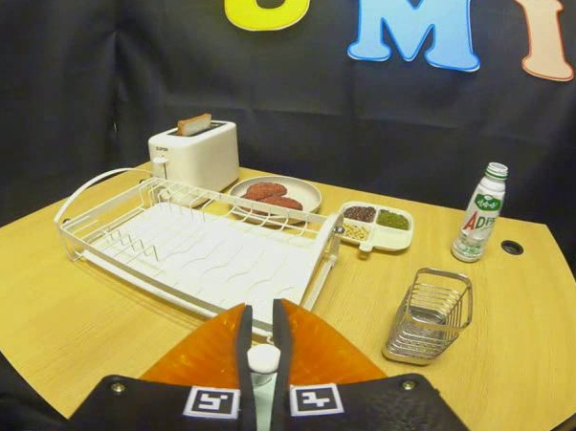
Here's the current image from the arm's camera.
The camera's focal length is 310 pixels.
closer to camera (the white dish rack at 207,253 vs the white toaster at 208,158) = the white dish rack
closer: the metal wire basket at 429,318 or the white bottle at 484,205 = the metal wire basket
